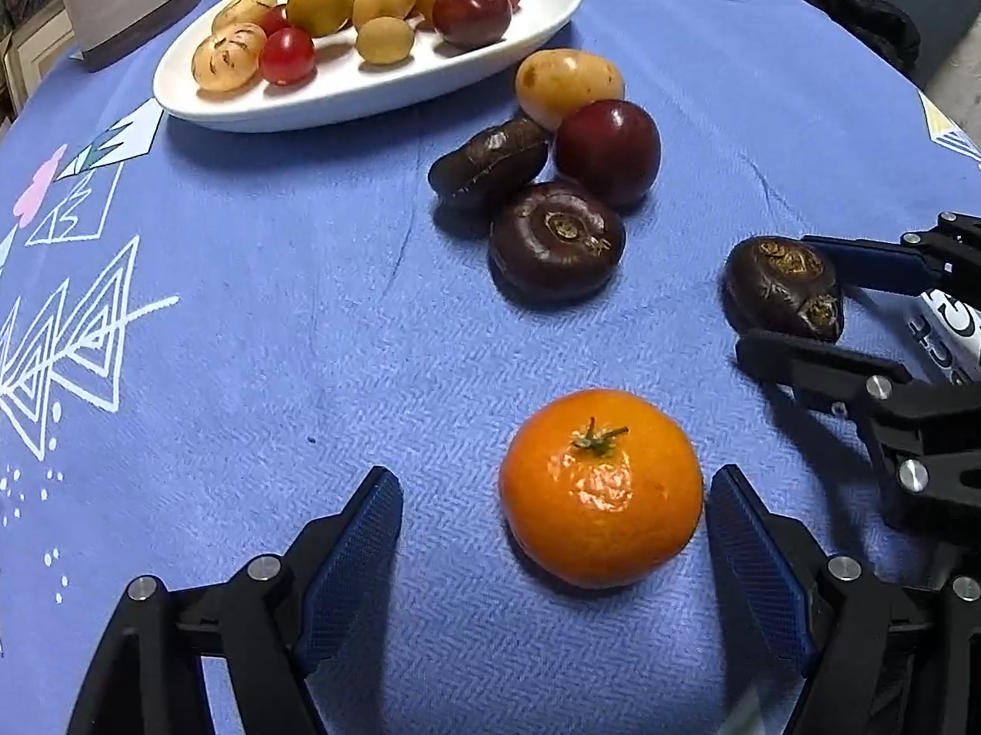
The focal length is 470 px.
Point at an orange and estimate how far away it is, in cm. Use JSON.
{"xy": [599, 477], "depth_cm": 8.9}
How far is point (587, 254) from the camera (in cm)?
14.1
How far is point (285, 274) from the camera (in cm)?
14.7
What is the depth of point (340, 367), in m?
0.13
